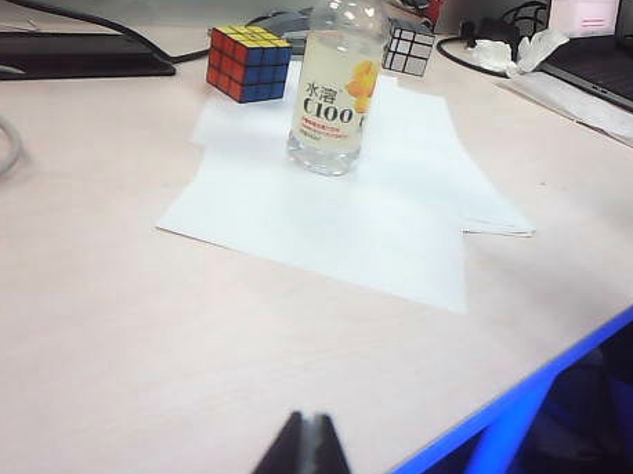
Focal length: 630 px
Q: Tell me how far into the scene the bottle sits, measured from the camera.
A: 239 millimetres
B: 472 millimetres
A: B: 472 millimetres
